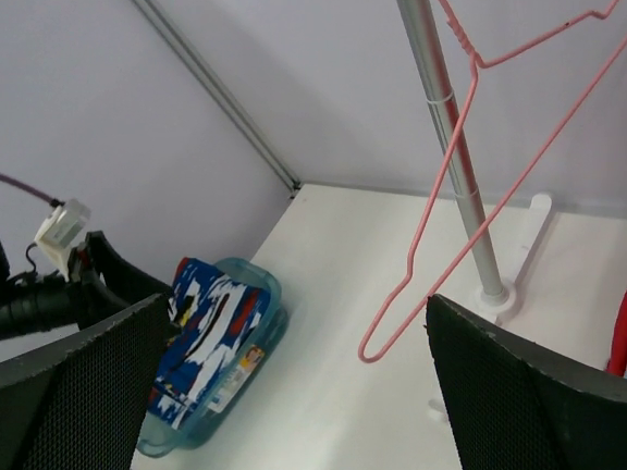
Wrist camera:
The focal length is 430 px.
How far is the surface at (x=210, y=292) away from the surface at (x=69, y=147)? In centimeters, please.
Best guess: 36.6 cm.
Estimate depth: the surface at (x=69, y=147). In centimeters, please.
The surface at (x=69, y=147) sits about 75.1 cm away.
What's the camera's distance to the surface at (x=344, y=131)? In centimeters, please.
Looks like 81.8 cm.
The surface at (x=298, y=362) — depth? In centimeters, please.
72.4 cm from the camera.
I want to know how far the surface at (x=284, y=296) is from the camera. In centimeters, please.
The camera is 84.4 cm from the surface at (x=284, y=296).
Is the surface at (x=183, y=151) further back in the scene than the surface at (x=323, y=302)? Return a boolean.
true
